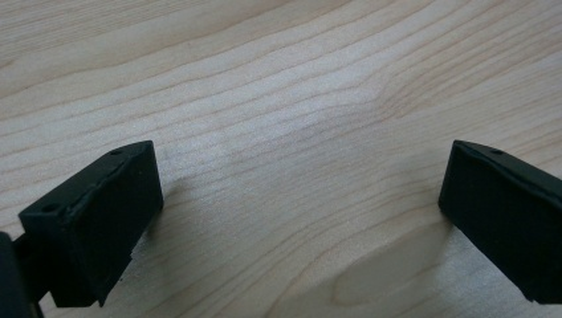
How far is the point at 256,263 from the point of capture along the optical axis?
0.310 ft

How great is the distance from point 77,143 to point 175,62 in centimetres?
5.0

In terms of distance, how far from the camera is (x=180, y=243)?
0.317 feet

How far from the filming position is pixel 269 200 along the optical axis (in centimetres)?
10.2

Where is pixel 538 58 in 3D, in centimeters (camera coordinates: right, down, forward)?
(11.4, -4.4, 12.7)

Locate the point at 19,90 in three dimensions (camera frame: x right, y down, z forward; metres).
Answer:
(-0.106, -0.028, 0.116)

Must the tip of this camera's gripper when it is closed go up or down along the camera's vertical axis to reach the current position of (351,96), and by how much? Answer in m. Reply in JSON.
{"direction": "up", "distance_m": 0.028}

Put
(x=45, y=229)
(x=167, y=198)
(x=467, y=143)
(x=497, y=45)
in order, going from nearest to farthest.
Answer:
(x=45, y=229)
(x=467, y=143)
(x=167, y=198)
(x=497, y=45)

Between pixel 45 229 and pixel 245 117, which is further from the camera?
pixel 245 117

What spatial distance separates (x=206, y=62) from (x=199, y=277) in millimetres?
85

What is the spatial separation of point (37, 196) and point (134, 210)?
0.06 meters

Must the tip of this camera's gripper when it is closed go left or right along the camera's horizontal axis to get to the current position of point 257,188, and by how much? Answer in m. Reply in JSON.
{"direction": "left", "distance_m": 0.018}

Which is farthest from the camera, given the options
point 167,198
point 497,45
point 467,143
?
point 497,45

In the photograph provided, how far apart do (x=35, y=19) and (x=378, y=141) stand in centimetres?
16.1

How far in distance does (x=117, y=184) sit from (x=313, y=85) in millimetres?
82

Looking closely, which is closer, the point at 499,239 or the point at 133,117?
the point at 499,239

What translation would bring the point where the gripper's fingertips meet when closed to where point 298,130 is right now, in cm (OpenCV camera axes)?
(-0.3, -1.3, 0.0)

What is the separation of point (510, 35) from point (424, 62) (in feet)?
0.15

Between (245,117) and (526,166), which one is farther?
(245,117)

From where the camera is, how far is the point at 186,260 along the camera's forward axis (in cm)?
9.5

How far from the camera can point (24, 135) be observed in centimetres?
10.9

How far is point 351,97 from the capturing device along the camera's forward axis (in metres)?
0.12

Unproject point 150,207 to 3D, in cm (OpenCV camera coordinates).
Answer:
(-3.7, 1.4, 8.1)

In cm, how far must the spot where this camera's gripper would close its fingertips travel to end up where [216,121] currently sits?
3.9

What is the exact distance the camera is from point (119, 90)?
4.61 inches

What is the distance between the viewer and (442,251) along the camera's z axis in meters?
0.10

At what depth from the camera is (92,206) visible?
5.9 centimetres
